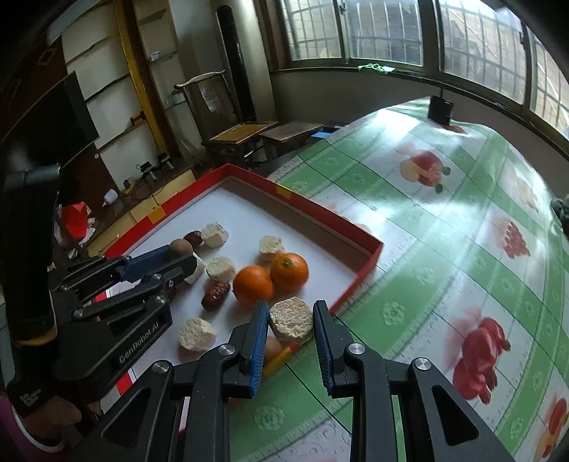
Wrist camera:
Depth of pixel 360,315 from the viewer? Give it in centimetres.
~17.8 centimetres
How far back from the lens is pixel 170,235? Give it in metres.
~0.271 metres
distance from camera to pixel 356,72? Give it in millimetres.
~1014 millimetres
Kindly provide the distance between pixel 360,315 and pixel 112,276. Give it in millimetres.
~212 millimetres
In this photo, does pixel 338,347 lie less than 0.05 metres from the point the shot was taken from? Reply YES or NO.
NO
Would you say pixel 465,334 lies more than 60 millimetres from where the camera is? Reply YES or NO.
YES
